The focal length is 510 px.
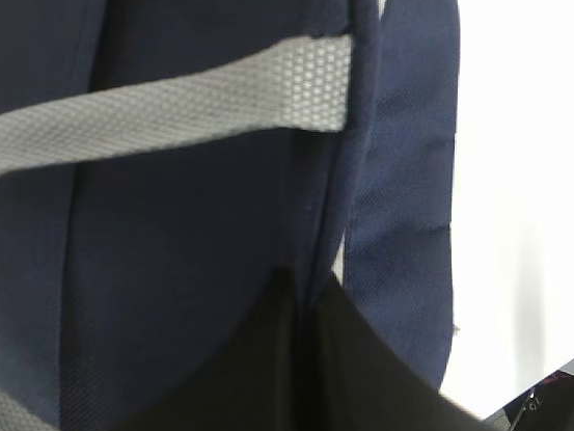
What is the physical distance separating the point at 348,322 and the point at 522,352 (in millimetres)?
539

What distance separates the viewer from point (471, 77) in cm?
46.0

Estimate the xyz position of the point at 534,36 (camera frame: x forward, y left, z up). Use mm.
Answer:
(510, -251, 181)

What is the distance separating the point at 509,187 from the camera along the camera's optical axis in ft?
1.68

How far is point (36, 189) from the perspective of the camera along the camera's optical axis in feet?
0.47

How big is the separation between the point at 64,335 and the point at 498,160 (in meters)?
0.45

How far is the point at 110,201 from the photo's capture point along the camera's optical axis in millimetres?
143

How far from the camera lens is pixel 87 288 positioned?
14.6 cm

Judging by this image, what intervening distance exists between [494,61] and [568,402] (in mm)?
972

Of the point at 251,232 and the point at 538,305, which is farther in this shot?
the point at 538,305

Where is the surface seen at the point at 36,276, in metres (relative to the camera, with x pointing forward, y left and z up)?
(0.147, 0.070, -0.017)

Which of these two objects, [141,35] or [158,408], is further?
[141,35]

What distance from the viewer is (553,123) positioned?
0.55 m

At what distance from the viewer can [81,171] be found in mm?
142

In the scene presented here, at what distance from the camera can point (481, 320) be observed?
19.95 inches

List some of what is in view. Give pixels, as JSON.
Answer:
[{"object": "grey strap", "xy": [161, 115]}]

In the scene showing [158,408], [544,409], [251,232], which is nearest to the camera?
[158,408]

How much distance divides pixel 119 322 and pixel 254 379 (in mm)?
83
